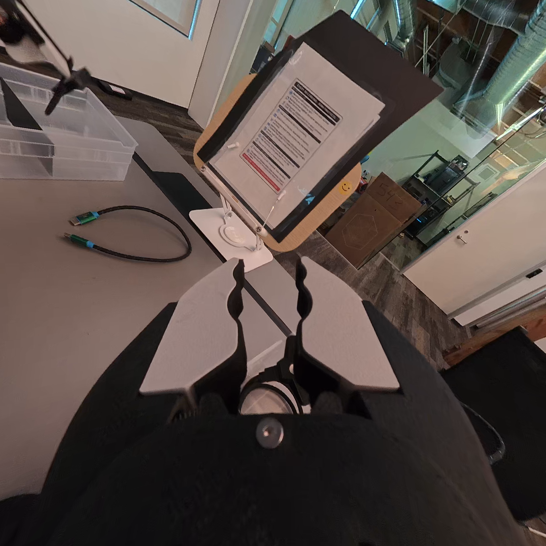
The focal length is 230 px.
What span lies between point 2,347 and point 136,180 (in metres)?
0.445

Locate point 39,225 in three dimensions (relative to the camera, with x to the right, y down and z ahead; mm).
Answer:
(-385, -79, 377)

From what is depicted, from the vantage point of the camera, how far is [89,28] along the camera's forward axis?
6.717 feet

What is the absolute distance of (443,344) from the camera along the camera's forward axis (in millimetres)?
2778

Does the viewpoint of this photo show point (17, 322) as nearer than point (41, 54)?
Yes

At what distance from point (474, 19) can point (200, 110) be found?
456.4 cm

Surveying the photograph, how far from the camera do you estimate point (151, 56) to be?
2.502 metres

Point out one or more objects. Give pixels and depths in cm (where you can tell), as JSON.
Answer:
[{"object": "table", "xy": [59, 295], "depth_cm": 32.8}, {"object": "clear bin", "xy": [89, 142]}]

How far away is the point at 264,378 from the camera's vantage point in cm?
35.5

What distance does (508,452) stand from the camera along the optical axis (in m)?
0.637

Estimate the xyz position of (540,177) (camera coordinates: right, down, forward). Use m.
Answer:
(3.089, -1.107, 2.649)

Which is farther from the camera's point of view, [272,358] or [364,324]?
[272,358]

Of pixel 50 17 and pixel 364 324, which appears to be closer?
pixel 364 324

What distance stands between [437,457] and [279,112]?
54.4cm

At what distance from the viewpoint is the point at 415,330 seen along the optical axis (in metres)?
2.635

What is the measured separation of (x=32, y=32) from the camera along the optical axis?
332 millimetres

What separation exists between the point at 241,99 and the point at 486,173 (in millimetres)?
5989

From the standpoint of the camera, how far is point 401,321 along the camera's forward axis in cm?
256.2
